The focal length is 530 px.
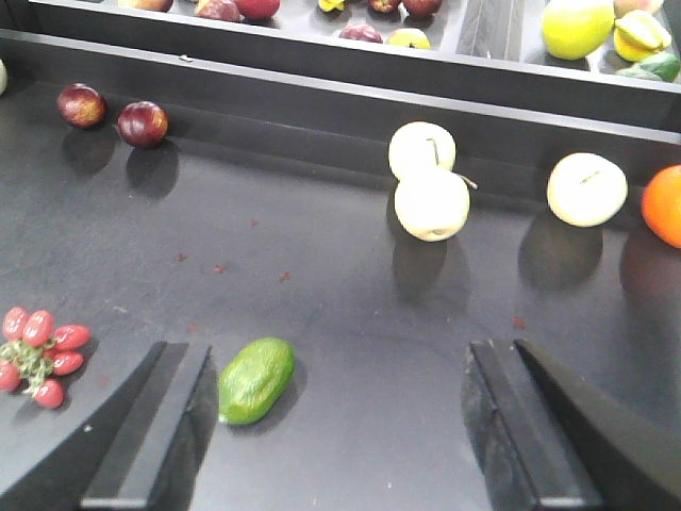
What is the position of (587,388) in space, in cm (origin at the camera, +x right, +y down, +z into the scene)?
(4.4, 2.7, 9.5)

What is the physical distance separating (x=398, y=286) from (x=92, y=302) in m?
0.32

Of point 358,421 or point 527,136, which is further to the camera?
point 527,136

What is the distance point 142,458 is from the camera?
0.255ft

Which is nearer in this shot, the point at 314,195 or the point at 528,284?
the point at 528,284

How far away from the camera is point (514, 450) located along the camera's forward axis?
0.273 ft

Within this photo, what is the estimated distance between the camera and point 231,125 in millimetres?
779

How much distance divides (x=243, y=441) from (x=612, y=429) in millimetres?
420

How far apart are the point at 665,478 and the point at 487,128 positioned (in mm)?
672

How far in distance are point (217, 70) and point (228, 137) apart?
0.10 meters

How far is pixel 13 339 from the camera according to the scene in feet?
1.51

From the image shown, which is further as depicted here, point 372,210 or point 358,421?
point 372,210

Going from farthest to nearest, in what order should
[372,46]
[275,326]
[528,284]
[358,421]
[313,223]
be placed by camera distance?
[372,46] → [313,223] → [528,284] → [275,326] → [358,421]

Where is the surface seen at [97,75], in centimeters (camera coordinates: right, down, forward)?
(-37.5, -25.2, 81.5)

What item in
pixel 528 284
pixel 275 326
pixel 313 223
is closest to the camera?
pixel 275 326

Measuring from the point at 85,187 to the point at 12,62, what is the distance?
1.099 feet

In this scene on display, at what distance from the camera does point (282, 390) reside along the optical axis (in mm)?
463

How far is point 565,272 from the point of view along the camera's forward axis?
59.0 centimetres

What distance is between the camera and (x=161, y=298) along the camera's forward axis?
557 millimetres

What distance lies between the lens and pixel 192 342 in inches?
20.41

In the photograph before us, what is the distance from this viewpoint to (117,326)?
0.53m

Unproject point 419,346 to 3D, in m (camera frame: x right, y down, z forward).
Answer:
(0.077, 0.107, 0.520)

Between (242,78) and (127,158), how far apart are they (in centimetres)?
19.4
